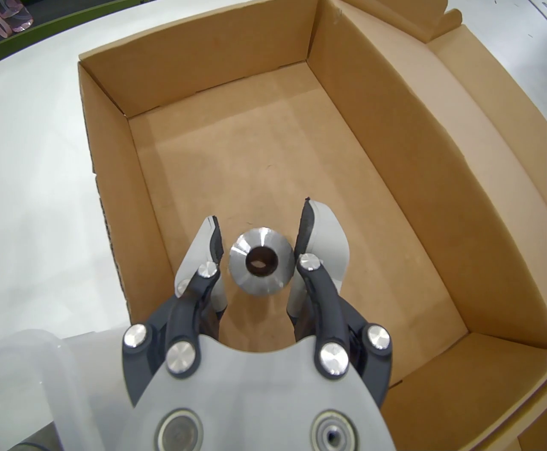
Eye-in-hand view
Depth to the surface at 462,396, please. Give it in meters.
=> about 0.106m
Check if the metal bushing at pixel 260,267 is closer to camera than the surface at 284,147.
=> yes
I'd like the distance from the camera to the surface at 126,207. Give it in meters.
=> about 0.132m
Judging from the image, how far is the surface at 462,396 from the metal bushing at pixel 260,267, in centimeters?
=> about 14.6cm
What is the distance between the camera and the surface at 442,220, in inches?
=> about 5.7in
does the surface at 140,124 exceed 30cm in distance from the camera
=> no
